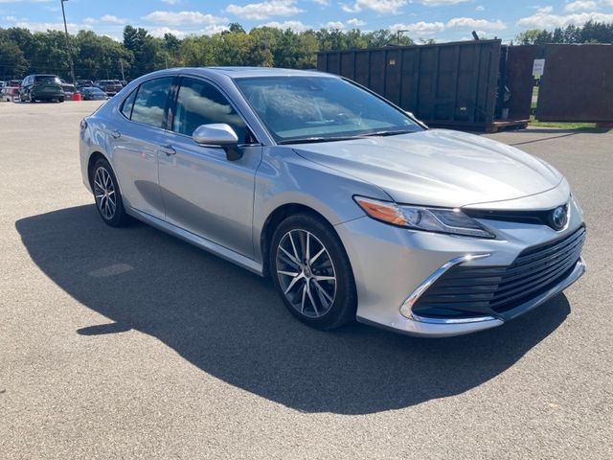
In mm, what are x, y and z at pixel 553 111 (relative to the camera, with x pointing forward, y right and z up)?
(16609, 7648, 3668)

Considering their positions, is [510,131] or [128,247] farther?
[510,131]

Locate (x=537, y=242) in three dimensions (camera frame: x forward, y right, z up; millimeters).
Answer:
(2980, 1287, -72)

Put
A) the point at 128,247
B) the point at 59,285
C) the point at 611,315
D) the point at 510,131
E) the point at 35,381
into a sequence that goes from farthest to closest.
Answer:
the point at 510,131
the point at 128,247
the point at 59,285
the point at 611,315
the point at 35,381

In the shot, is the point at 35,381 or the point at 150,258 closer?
the point at 35,381

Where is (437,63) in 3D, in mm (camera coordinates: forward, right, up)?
(15430, 3766, 4787)

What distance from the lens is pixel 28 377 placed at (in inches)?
117

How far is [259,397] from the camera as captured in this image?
9.16ft

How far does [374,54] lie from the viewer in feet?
55.6

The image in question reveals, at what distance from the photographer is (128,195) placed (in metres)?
5.22

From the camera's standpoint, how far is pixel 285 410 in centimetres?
268

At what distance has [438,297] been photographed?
113 inches

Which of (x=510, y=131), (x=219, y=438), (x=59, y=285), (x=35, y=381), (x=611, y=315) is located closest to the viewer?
(x=219, y=438)

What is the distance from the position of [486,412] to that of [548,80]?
1600cm

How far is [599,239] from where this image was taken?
17.1 ft

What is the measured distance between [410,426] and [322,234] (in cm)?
121

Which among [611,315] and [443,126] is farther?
[443,126]

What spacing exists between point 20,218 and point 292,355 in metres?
4.53

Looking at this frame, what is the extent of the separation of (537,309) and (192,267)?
9.01ft

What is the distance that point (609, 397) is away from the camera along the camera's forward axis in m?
2.73

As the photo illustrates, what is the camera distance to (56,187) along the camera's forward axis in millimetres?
7902

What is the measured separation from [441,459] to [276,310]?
5.68 ft

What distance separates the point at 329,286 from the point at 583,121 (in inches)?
614
